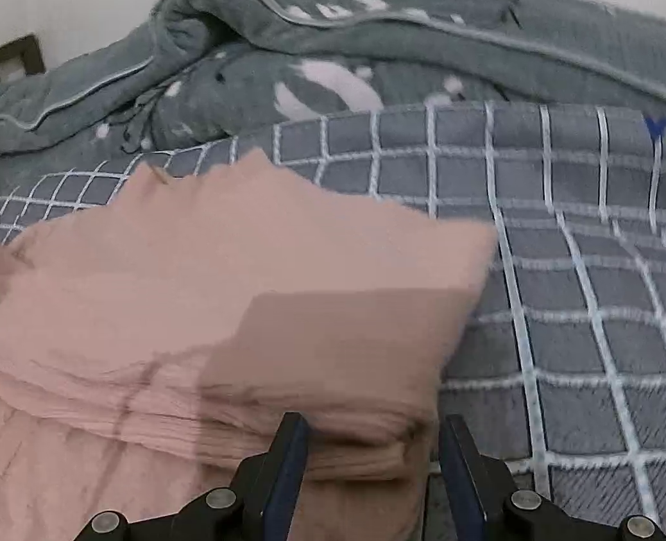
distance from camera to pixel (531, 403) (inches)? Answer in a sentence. From the lens, pixel (531, 403) is about 5.0 inches away.
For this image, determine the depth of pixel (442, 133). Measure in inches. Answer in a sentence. From the viewpoint of this photo, pixel (442, 133) is 10.6 inches away.
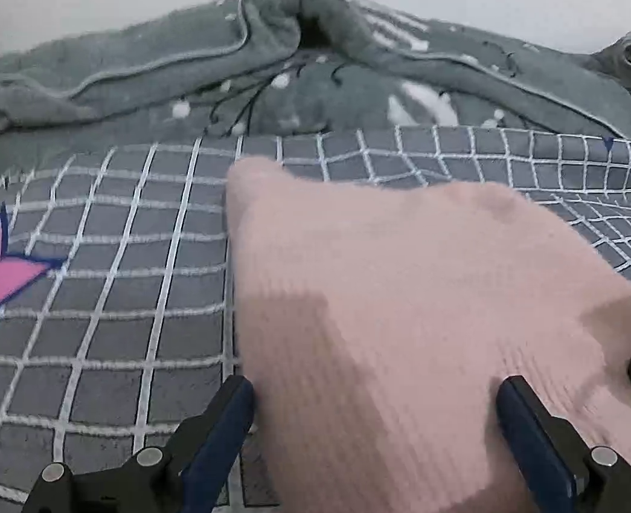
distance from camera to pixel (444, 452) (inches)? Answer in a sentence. From the lens, pixel (444, 452) is about 3.4 inches away.
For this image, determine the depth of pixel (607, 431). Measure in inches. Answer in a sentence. From the viewpoint of this photo, pixel (607, 431) is 3.6 inches away.
